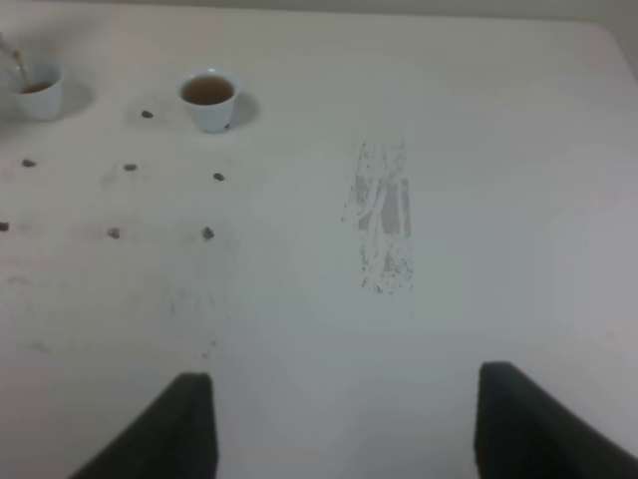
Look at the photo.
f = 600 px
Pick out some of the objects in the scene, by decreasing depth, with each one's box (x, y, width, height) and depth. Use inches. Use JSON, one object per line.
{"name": "white cup", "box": [8, 62, 56, 59], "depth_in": 21.2}
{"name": "white cup", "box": [177, 68, 63, 65], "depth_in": 20.8}

